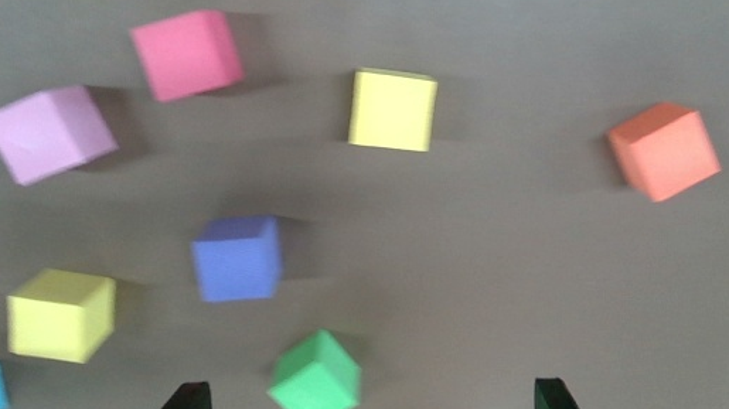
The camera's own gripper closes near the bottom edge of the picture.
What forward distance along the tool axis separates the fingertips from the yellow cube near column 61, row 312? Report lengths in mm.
Approx. 322 millimetres

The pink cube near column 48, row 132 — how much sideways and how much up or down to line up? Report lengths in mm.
281 millimetres to the left; 74 millimetres up

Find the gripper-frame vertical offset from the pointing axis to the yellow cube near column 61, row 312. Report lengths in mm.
88 millimetres down

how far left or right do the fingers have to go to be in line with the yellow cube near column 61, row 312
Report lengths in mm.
301 millimetres to the left

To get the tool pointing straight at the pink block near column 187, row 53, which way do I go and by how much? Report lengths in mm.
162 millimetres to the left; 137 millimetres up

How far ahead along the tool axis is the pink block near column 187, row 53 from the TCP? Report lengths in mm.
Approx. 288 millimetres

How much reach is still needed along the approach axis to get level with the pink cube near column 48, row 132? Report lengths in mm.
Approx. 292 millimetres

